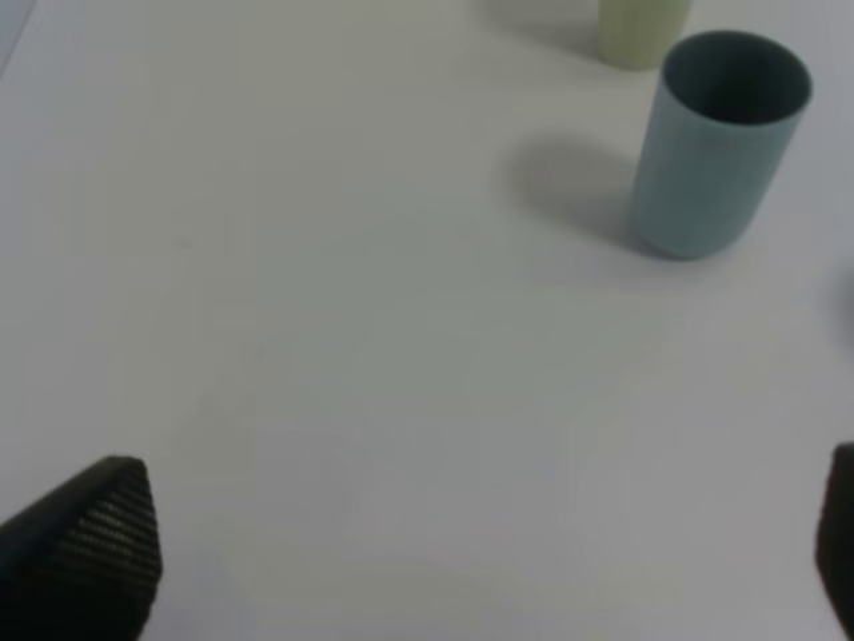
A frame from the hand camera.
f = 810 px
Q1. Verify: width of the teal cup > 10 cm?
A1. nope

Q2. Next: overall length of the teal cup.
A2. 11.8 cm

